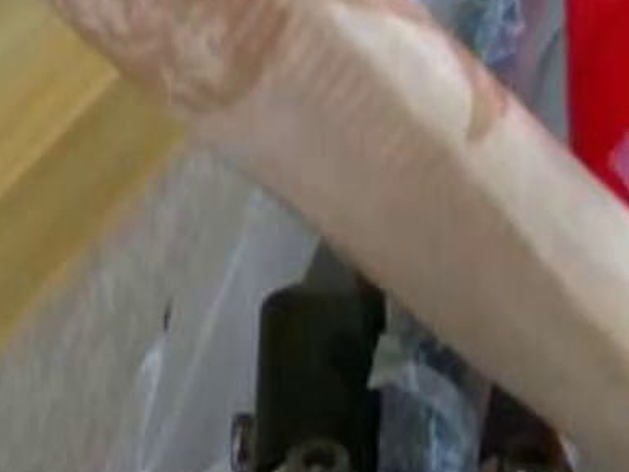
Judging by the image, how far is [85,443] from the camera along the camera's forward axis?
1.553 feet

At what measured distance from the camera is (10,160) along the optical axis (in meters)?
0.445

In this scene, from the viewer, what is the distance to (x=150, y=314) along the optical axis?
510mm

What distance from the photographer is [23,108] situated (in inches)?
18.11

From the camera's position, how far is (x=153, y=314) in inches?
20.09
